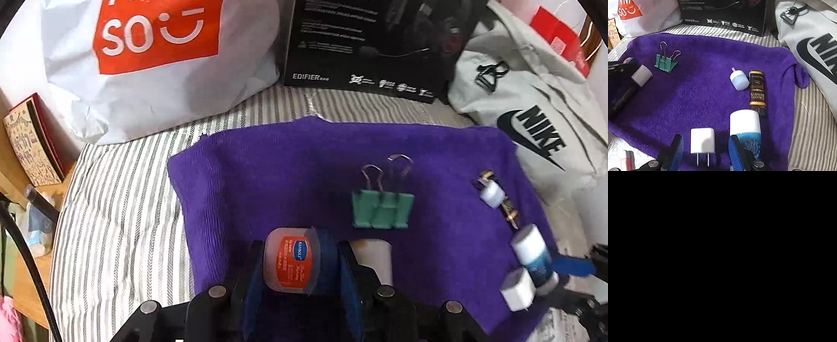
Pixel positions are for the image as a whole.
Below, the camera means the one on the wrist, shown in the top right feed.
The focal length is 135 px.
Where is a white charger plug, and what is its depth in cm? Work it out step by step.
Pixel: (702, 141)
Edges: (690, 147), (715, 147)
Span in the image = 715 - 690 = 25 px
Actual span ~ 2.8 cm
Depth = focal length * actual span / span in the image = 135 * 2.8 / 25 = 15.1 cm
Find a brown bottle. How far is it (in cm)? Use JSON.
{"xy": [757, 88], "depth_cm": 18.6}
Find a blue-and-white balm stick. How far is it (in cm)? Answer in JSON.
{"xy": [745, 123], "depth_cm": 14.0}
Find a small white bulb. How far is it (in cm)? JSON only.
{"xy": [739, 80], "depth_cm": 18.5}
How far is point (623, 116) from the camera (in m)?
0.21
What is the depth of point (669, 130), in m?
0.19
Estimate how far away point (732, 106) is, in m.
0.19
